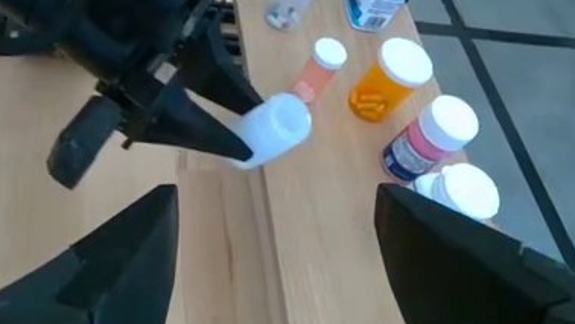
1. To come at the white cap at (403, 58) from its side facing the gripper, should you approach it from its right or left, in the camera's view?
left
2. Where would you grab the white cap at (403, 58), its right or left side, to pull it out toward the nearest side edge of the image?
right
